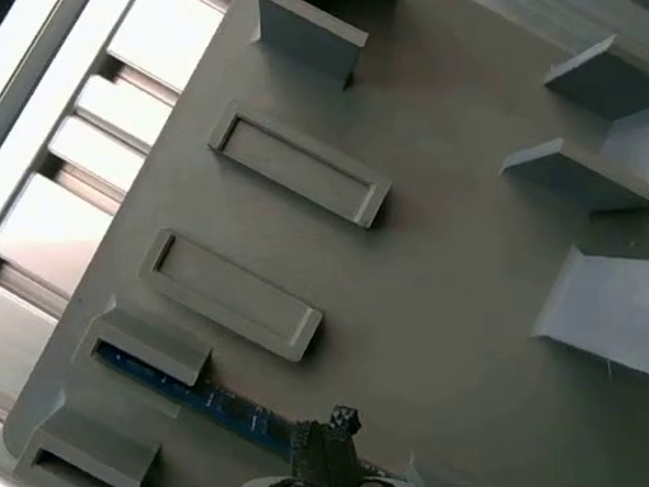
Depth reading at the grey block seen at (248, 138)?
Answer: About 19.2 cm.
How wide is the grey block seen at (248, 138) from the gripper's point of view?
Answer: About 1.8 cm.
Estimate the physical length of the grey block seen at (248, 138) from the picture.
Answer: About 5.7 cm.
